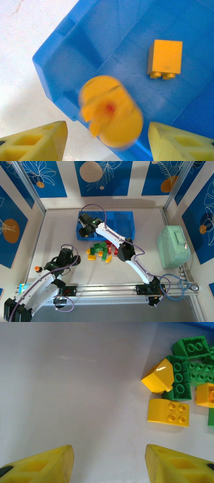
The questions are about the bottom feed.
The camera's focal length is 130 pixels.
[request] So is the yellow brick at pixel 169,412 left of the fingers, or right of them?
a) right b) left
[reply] a
